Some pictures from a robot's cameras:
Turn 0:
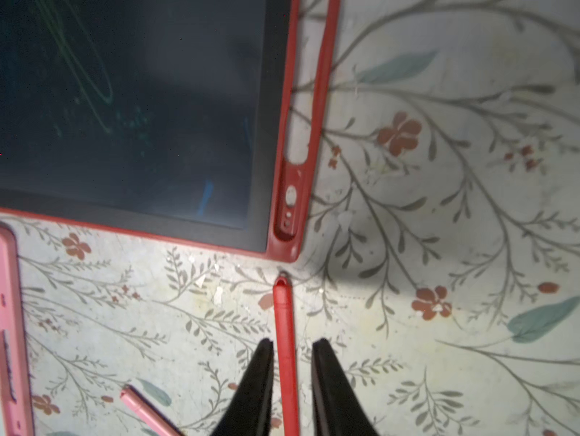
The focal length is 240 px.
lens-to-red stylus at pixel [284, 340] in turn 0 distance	12.8 cm
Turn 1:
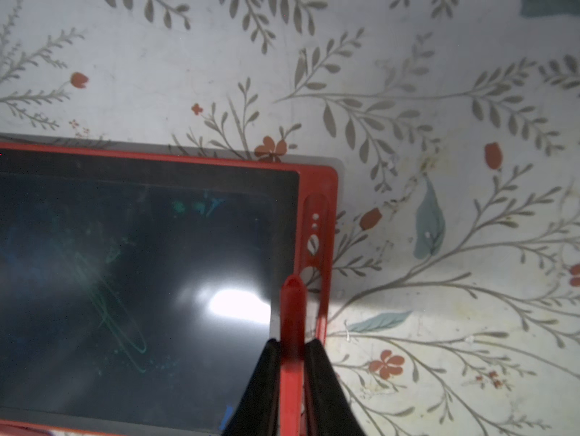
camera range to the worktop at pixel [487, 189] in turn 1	9.4 cm
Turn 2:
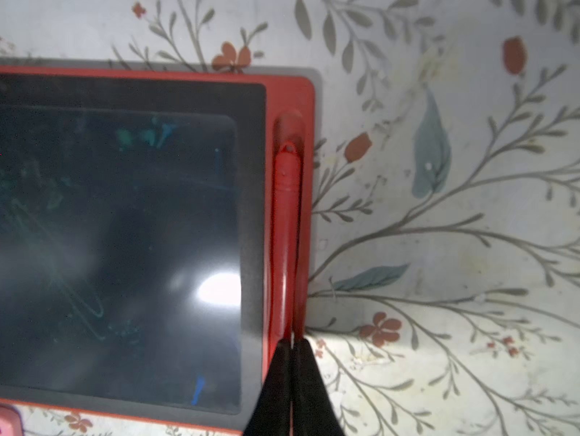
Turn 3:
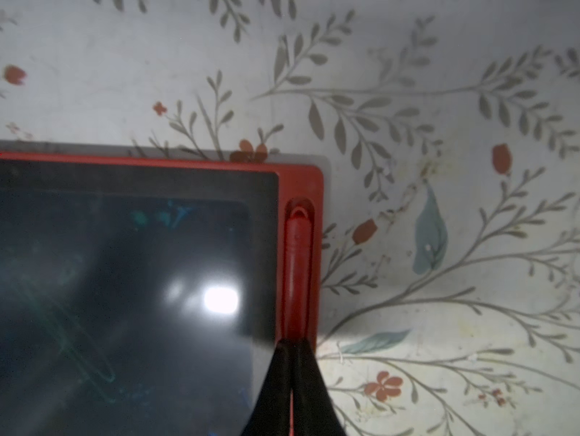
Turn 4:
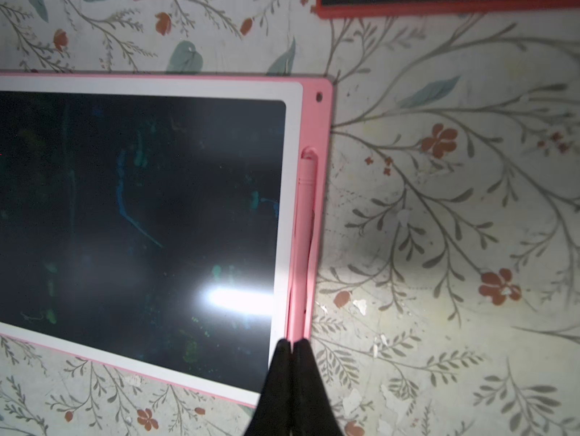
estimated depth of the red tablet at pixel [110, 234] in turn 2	9.6 cm
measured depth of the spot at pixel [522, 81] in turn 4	10.8 cm
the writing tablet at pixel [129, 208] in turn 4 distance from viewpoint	16.1 cm
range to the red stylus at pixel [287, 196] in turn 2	8.3 cm
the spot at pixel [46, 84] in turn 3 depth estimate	8.1 cm
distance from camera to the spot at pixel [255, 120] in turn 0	9.7 cm
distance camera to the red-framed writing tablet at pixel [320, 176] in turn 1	9.5 cm
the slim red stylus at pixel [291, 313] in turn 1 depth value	8.9 cm
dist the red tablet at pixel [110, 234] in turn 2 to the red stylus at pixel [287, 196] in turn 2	7.1 cm
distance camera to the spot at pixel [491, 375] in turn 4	12.8 cm
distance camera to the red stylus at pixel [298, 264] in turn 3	8.8 cm
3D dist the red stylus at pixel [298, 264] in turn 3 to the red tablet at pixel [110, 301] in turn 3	7.7 cm
